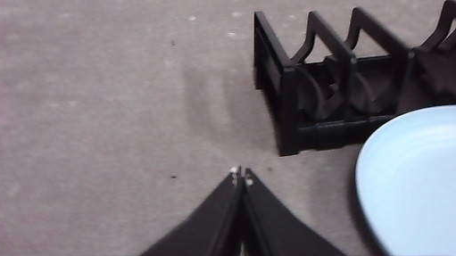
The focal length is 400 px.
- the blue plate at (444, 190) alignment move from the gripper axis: 142mm to the right, 89mm down
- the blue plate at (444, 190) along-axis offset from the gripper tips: 141mm
